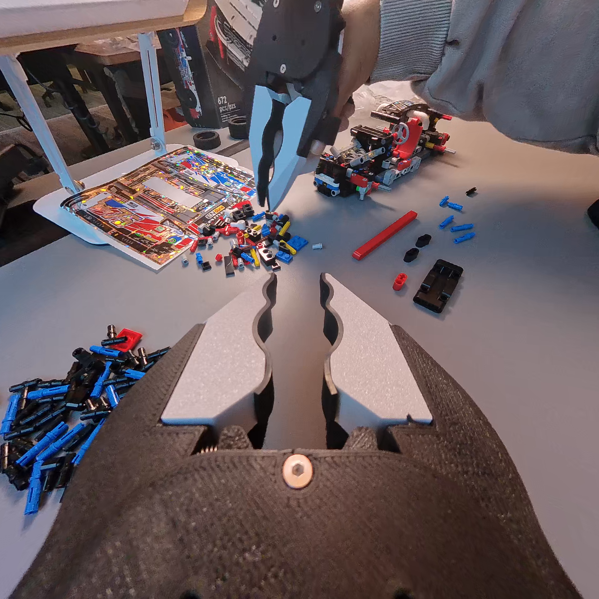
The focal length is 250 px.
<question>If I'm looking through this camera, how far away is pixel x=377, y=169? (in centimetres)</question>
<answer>About 33.7 centimetres.</answer>
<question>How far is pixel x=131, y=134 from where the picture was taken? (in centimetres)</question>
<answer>About 164.7 centimetres.</answer>
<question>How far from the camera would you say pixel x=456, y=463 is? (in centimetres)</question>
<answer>About 5.5 centimetres.</answer>
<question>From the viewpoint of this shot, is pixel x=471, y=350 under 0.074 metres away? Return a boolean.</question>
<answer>False</answer>
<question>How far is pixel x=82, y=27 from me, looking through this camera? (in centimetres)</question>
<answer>About 20.3 centimetres.</answer>
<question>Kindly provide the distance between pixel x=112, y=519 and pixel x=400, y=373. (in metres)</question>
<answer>About 0.072 metres.</answer>
